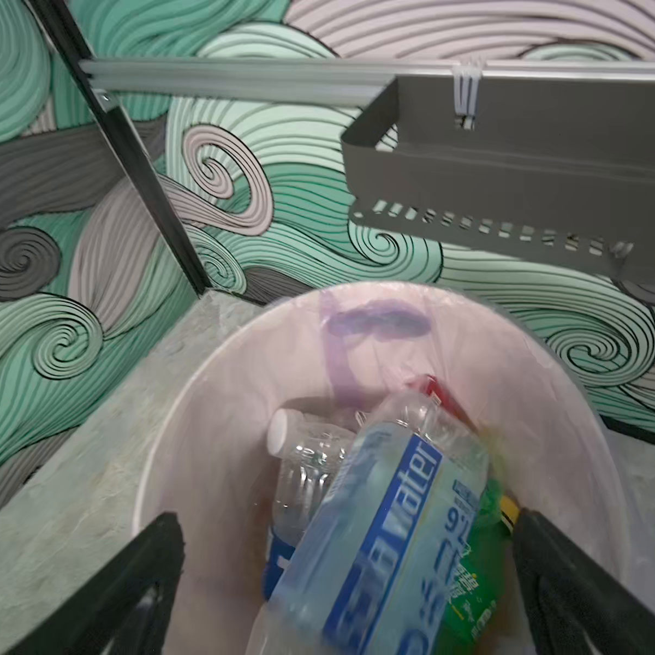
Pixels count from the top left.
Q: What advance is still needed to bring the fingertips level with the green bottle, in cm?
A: That'd be 9.4 centimeters.
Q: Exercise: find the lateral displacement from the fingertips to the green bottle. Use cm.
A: For the green bottle: 9.8 centimeters to the right.
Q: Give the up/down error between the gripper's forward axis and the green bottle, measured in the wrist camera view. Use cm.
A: Move 19.4 centimeters down.
